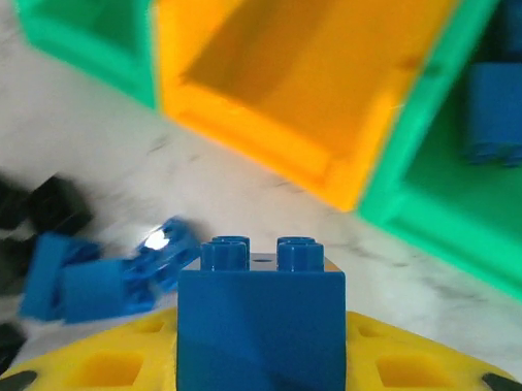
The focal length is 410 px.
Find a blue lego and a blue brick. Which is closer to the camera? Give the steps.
Blue lego: pixel (262, 337), depth ≈ 7.2 cm
Blue brick: pixel (56, 251), depth ≈ 23.0 cm
Compare the depths: 7.2 < 23.0
Closer: blue lego
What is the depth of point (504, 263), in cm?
16.6
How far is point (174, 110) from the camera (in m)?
0.224
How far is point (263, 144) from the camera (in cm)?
20.5
